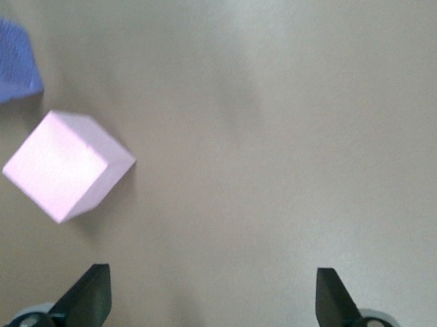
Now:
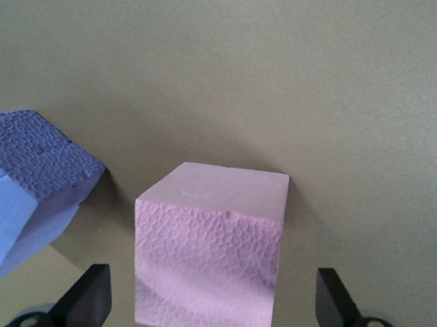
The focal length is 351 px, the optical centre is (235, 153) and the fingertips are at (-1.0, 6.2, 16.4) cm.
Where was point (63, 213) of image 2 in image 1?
[0, 96]
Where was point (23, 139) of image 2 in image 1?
[11, 44]
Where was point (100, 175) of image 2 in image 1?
[37, 91]
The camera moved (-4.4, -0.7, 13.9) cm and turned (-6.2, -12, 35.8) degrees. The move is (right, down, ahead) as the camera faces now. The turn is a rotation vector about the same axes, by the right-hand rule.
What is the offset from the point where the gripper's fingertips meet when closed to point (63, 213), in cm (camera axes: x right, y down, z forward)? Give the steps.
Same point in image 1: (0, 96)
Lens distortion: small, but there's too little parallax to triangulate reliably
Depth by eye ≈ 19.7 cm
Right of the camera = (x − centre x) × depth ÷ focal length = (63 − 235) × 19.7 ÷ 351 = -9.7 cm
Down from the camera = (y − centre y) × depth ÷ focal length = (213 − 153) × 19.7 ÷ 351 = 3.4 cm
Offset = (right, down, depth) − fingertips = (-9.7, 3.4, 19.7) − (-1.0, 6.2, 16.4) = (-8.7, -2.8, 3.3) cm
Between the fingers? no
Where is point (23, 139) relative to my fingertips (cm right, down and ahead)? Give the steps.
Same point in image 1: (11, 44)
Lens distortion: small
Corrected for the turn = (11, 44) rotated by (6.2, 12, -35.8) degrees = (68, 137)
Disparity in x = 68 − 23 = 45 px
Pixels from centre = 68 − 235 = -167 px
Depth = (focal length × move right − pixels from centre × move ahead) ÷ disparity = (351 × (-4.4) − (-167) × 13.9) ÷ 45 = (-1544.4 − (-2321.3)) ÷ 45 = 776.9 ÷ 45 = 17.3 cm
Right of the camera ≈ -10.6 cm
Down from the camera ≈ -0.7 cm
Offset = (right, down, depth) − fingertips = (-10.6, -0.7, 17.3) − (-1.0, 6.2, 16.4) = (-9.6, -6.9, 0.9) cm
Between the fingers? no
